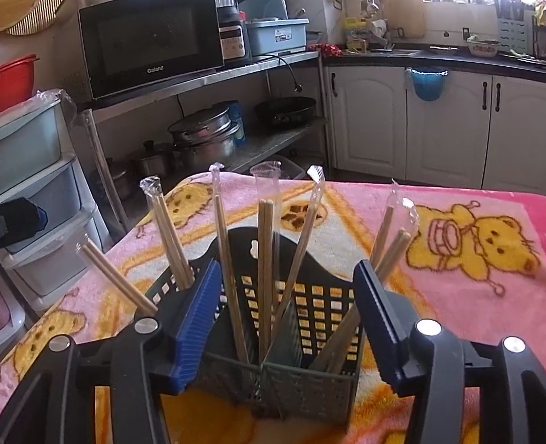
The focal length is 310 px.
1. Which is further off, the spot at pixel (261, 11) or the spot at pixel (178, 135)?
The spot at pixel (261, 11)
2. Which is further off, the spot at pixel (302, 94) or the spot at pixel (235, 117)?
The spot at pixel (302, 94)
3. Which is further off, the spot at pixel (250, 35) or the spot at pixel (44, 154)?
The spot at pixel (250, 35)
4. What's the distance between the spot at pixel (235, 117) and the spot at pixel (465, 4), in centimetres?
~149.6 cm
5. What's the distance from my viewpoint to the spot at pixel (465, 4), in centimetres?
~117.4 cm
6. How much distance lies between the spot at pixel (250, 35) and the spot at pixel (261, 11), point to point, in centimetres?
~39.4 cm
